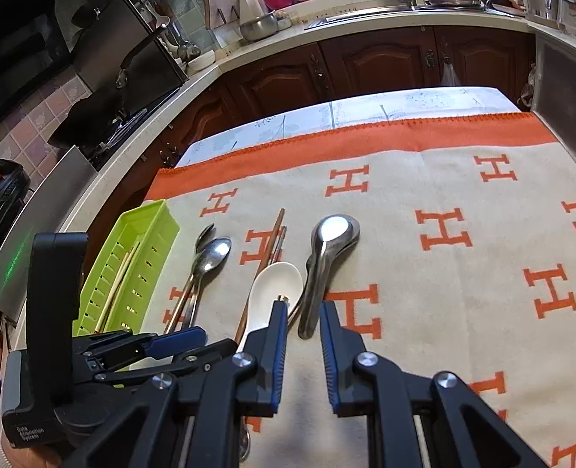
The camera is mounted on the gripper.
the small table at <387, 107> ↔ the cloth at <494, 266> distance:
31.6 cm
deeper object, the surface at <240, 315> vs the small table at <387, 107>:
the small table at <387, 107>
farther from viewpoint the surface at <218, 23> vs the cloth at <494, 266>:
the surface at <218, 23>
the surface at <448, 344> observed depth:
14.5 cm
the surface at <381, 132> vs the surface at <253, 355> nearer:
the surface at <253, 355>
